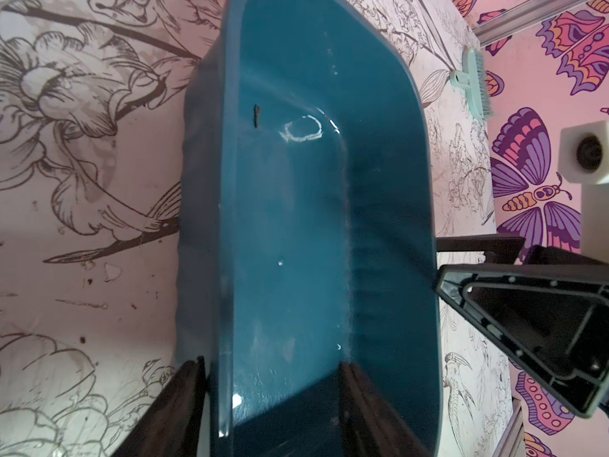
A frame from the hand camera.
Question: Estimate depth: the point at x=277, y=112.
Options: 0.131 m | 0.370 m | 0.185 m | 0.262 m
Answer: 0.185 m

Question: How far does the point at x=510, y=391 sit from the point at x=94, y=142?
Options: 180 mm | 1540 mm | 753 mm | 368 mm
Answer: 753 mm

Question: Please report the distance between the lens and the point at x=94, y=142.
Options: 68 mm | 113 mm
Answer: 113 mm

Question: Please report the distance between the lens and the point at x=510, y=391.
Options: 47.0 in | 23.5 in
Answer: 23.5 in

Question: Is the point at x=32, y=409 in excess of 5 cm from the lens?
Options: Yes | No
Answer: Yes

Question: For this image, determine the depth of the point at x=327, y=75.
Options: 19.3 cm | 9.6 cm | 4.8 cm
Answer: 19.3 cm

